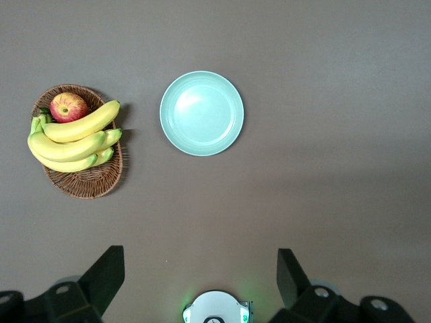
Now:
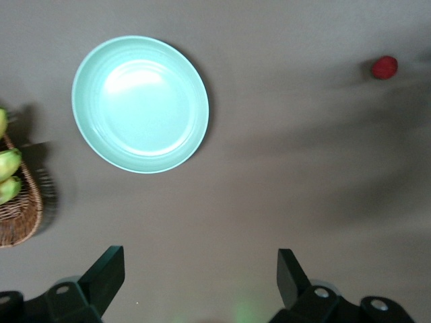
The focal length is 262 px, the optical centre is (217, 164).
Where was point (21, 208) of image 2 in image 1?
[102, 173]
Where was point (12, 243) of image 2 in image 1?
[93, 196]
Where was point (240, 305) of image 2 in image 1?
[244, 271]
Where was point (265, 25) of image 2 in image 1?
[281, 74]
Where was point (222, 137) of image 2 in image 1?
[248, 138]
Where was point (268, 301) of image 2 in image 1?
[265, 268]
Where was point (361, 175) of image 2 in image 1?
[336, 175]
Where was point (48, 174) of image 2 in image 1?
[127, 151]
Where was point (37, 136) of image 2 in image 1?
[127, 125]
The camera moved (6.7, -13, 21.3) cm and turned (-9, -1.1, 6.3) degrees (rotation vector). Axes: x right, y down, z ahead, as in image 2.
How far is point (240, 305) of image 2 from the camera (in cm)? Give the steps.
Match in image 1: (244, 271)
Lens distortion: small
Corrected for the turn = (244, 271) rotated by (9, 1.1, -6.3) degrees = (257, 222)
Disparity in y = 222 - 305 = -83 px
Pixels from centre = 222 - 164 = 58 px
Depth = (focal length * move down - pixels from centre * move ahead) / disparity = (262 * (-13) - 58 * 21.3) / (-83) = (-3406 - 1235.4) / (-83) = -4641.4 / (-83) = 55.9 cm
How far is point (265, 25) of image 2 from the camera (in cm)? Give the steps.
Match in image 1: (281, 74)
Lens distortion: small
Corrected for the turn = (281, 74) rotated by (9, 1.1, -6.3) degrees = (278, 17)
Disparity in x = 278 - 265 = 13 px
Pixels from centre = 278 - 217 = 61 px
Depth = (focal length * move right - pixels from centre * move ahead) / disparity = (262 * 6.7 - 61 * 21.3) / 13 = (1755.4 - 1299.3) / 13 = 456.1 / 13 = 35.1 cm
